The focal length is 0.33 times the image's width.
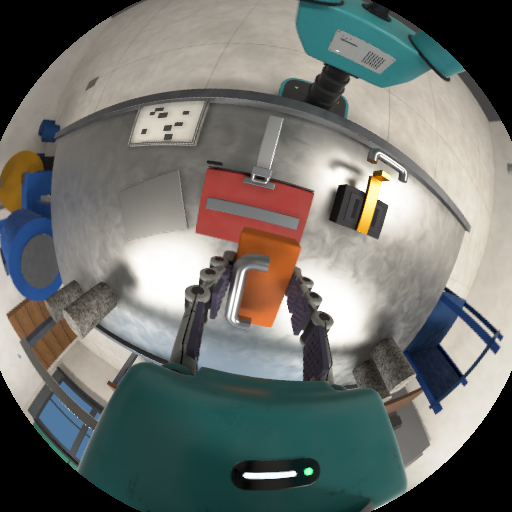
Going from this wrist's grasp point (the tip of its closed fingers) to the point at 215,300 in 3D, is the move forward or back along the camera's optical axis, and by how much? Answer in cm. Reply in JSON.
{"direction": "back", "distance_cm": 5.3}

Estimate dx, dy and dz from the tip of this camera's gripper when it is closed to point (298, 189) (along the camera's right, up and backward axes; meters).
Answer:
(0.077, 0.146, -0.150)

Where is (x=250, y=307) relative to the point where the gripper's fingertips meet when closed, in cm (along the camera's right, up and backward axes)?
(-0.9, -2.9, -0.5)

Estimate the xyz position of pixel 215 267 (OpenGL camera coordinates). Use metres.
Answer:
(-0.032, -0.009, -0.129)

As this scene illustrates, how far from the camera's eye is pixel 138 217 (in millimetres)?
379

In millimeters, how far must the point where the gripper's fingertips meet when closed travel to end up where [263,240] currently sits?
36

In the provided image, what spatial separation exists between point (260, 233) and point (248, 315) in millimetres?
79

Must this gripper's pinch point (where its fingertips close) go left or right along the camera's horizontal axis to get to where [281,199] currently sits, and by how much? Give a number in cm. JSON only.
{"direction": "right", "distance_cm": 4.4}

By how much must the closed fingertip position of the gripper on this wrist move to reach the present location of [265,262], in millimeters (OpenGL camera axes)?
(2, 15, 33)

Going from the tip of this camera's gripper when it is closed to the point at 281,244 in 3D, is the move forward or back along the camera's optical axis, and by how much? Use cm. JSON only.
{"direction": "back", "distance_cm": 1.8}

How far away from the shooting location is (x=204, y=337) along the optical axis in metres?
0.520

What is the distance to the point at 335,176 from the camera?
1.094ft

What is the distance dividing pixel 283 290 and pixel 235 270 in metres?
0.051

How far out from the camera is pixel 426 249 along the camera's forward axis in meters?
0.371

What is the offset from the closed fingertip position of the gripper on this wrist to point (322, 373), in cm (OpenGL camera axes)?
(2.5, -3.3, 9.0)

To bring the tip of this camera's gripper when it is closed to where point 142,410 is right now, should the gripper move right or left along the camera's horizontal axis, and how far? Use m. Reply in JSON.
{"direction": "left", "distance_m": 0.029}

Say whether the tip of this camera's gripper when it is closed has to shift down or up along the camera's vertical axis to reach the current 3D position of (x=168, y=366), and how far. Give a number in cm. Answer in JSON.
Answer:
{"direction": "down", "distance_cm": 1.9}

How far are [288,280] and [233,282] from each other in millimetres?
49

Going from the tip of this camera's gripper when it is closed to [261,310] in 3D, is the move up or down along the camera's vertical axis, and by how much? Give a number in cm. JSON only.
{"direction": "down", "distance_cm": 3.2}

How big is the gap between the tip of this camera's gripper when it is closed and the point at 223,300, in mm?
342
